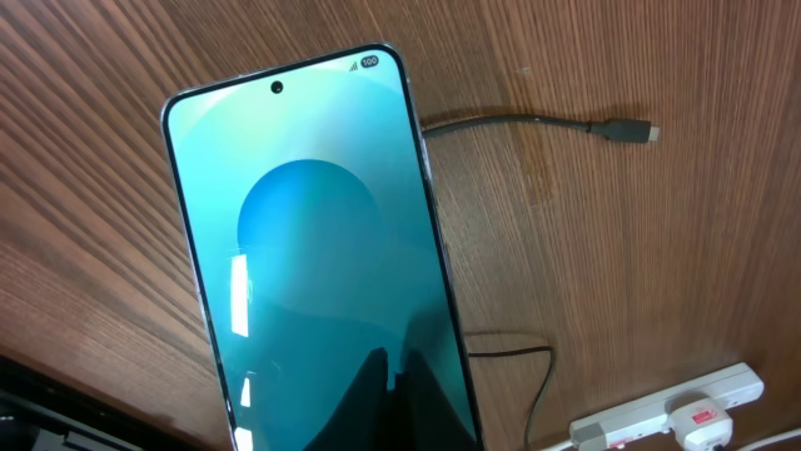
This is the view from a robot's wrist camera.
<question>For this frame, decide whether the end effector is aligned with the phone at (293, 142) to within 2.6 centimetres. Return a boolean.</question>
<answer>False</answer>
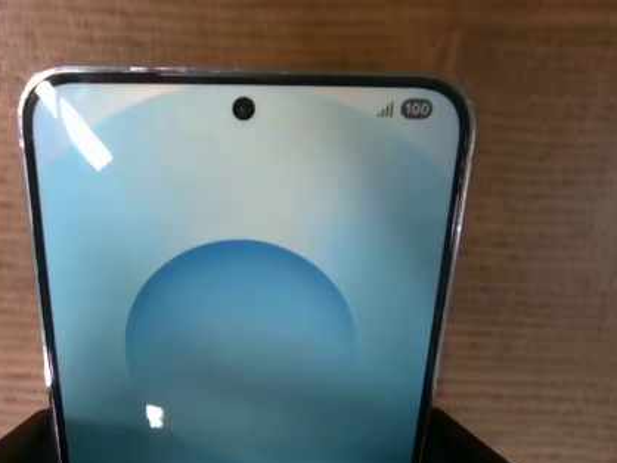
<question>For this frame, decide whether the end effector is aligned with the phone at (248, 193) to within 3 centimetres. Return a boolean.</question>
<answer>False</answer>
